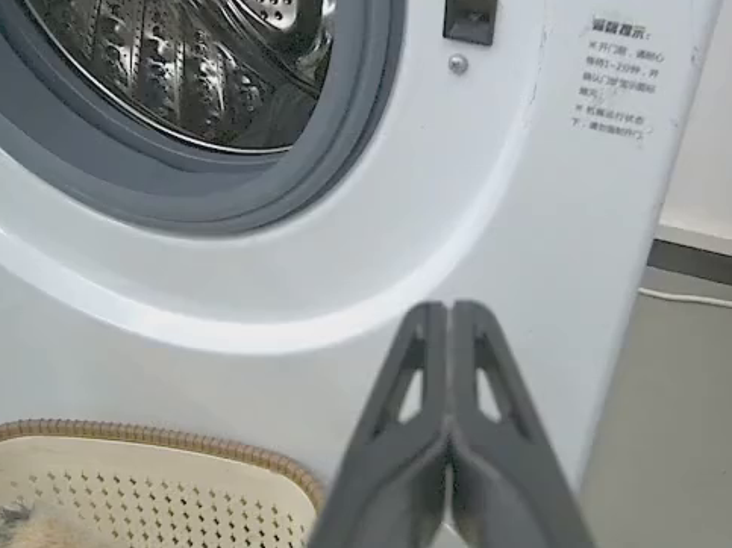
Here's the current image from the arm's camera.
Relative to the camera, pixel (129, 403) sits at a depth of 58.7 cm.
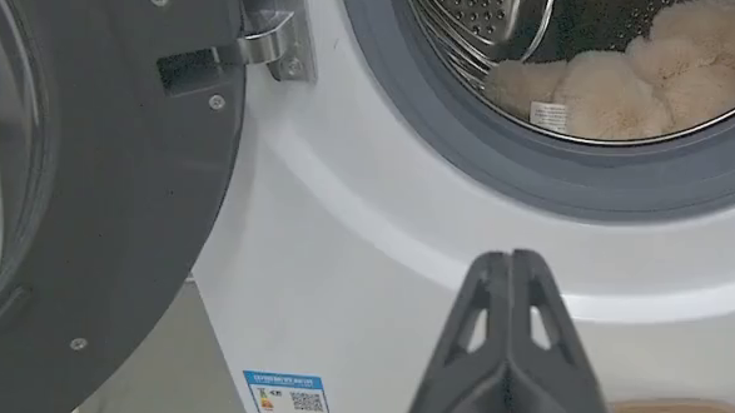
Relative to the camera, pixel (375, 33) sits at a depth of 36.9 cm.
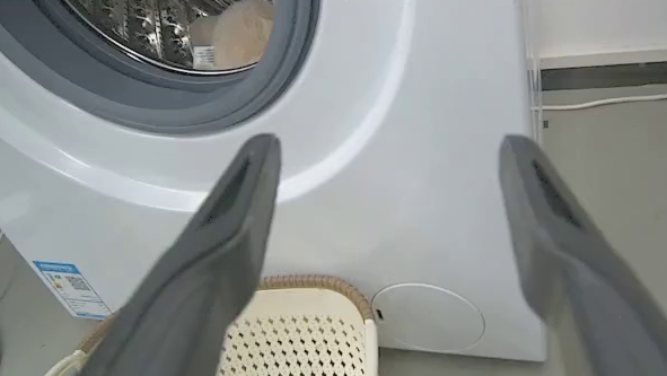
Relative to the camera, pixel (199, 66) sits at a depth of 60.2 cm.
